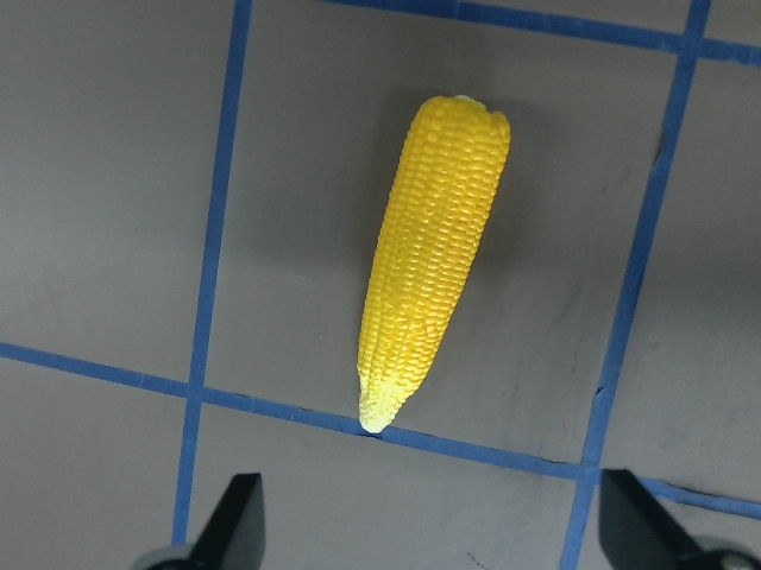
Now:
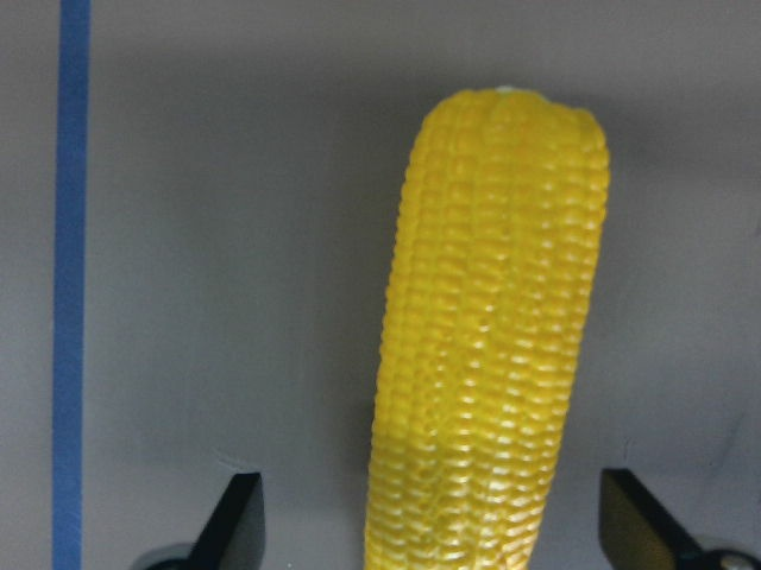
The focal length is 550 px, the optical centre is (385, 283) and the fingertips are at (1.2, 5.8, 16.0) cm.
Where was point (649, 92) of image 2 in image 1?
[554, 103]
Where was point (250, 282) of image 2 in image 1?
[319, 181]
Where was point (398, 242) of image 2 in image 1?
[398, 169]
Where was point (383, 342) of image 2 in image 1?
[384, 219]
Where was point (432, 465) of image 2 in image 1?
[396, 275]
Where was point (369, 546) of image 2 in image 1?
[364, 317]
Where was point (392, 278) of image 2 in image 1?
[393, 187]
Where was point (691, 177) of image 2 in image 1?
[570, 155]
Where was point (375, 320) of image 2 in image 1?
[382, 209]
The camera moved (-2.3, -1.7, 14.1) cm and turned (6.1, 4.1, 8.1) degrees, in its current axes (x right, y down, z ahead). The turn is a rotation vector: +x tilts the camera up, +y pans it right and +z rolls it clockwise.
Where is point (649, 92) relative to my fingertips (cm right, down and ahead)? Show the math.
In image 1: (554, 103)
Lens distortion: small
Corrected for the turn = (554, 103) rotated by (-6.1, -4.1, -8.1) degrees = (486, 150)
Parallax in x = 486 − 649 = -163 px
Pixels from centre = 486 − 385 = 101 px
Depth = (focal length × move right − pixels from centre × move ahead) ÷ parallax = (550 × (-2.3) − 101 × 14.1) ÷ (-163) = (-1265 − 1424.1) ÷ (-163) = -2689.1 ÷ (-163) = 16.5 cm
Right of the camera = (x − centre x) × depth ÷ focal length = (649 − 385) × 16.5 ÷ 550 = 7.9 cm
Down from the camera = (y − centre y) × depth ÷ focal length = (92 − 283) × 16.5 ÷ 550 = -5.7 cm
Offset = (right, down, depth) − fingertips = (7.9, -5.7, 16.5) − (1.2, 5.8, 16.0) = (6.7, -11.5, 0.5) cm
Between the fingers? no
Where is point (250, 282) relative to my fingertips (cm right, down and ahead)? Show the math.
In image 1: (319, 181)
Lens distortion: small
Corrected for the turn = (319, 181) rotated by (-6.1, -4.1, -8.1) degrees = (270, 253)
Parallax in y = 253 − 282 = -29 px
Pixels from centre = 253 − 283 = -30 px
Depth = (focal length × move down − pixels from centre × move ahead) ÷ parallax = (550 × (-1.7) − (-30) × 14.1) ÷ (-29) = (-935 − (-423)) ÷ (-29) = -512 ÷ (-29) = 17.7 cm
Right of the camera = (x − centre x) × depth ÷ focal length = (250 − 385) × 17.7 ÷ 550 = -4.3 cm
Down from the camera = (y − centre y) × depth ÷ focal length = (282 − 283) × 17.7 ÷ 550 = 0.0 cm
Offset = (right, down, depth) − fingertips = (-4.3, 0.0, 17.7) − (1.2, 5.8, 16.0) = (-5.5, -5.8, 1.7) cm
Between the fingers? no
